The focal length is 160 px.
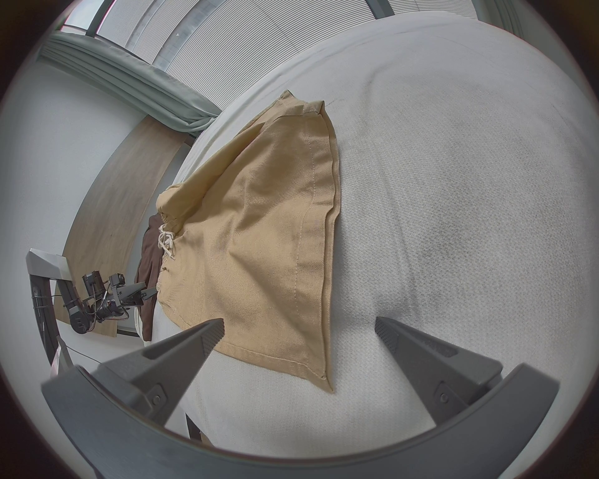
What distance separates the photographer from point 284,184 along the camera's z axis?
15.6 centimetres

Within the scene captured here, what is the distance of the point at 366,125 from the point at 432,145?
66mm

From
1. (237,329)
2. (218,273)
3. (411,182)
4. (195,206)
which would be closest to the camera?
(411,182)

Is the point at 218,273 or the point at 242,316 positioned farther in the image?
the point at 218,273

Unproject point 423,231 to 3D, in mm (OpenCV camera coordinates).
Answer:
(71, -5, 77)

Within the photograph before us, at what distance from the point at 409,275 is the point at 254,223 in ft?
0.481

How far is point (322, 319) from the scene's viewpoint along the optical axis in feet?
0.285

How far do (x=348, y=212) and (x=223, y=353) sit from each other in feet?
0.592

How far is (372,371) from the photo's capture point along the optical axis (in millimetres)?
68

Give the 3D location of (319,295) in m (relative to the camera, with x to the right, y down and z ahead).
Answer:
(0.012, 0.032, 0.090)

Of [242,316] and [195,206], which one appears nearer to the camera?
[242,316]

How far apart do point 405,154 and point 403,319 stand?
10.9 cm

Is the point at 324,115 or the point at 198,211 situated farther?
the point at 198,211

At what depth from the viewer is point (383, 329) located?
0.225ft

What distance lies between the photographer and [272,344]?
0.363 feet

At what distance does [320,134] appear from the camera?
135 millimetres

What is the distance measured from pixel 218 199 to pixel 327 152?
17.2 centimetres

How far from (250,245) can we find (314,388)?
12.8 cm

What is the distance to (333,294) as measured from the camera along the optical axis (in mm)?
98

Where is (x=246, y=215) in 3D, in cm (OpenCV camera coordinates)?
(-5.7, -2.7, 17.3)

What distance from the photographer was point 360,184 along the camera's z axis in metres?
0.112

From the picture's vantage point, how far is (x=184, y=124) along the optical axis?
2.879 feet

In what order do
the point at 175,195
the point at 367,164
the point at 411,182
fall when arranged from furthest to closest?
the point at 175,195, the point at 367,164, the point at 411,182
